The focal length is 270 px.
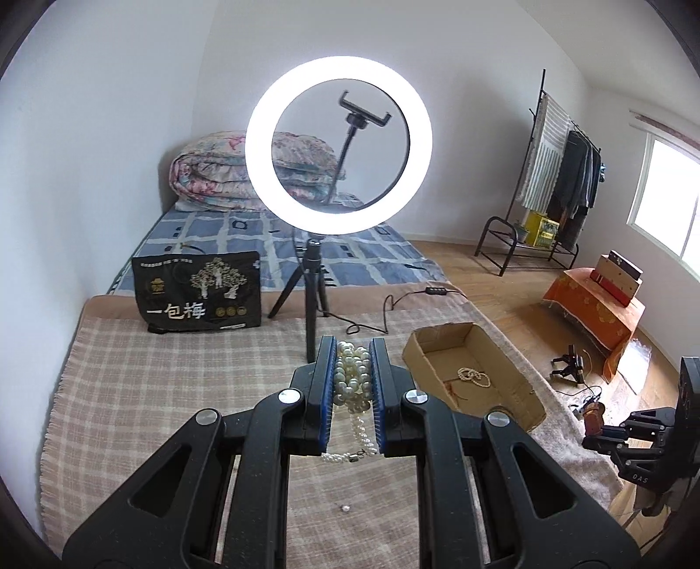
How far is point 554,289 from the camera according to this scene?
1.415 metres

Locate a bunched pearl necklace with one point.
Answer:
(352, 377)

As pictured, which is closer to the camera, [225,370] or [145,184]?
[225,370]

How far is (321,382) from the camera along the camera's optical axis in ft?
0.283

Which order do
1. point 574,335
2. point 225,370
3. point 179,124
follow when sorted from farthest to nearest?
1. point 574,335
2. point 179,124
3. point 225,370

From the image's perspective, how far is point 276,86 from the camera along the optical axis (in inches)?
9.74

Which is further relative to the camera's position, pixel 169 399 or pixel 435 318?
pixel 435 318

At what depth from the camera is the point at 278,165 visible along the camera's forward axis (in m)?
0.977

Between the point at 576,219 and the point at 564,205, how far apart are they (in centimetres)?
28.7

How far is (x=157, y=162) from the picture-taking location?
2.469ft

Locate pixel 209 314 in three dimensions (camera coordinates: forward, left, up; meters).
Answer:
(0.423, 0.247, -0.066)

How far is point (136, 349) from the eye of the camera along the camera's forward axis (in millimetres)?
347

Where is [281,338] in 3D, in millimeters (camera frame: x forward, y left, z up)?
(472, 127, -114)

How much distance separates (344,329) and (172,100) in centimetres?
109.8

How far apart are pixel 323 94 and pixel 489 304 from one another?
4.992 ft

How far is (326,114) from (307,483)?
160.2cm

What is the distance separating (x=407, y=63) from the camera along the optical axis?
49.91 inches

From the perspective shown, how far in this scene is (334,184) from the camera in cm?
36.3
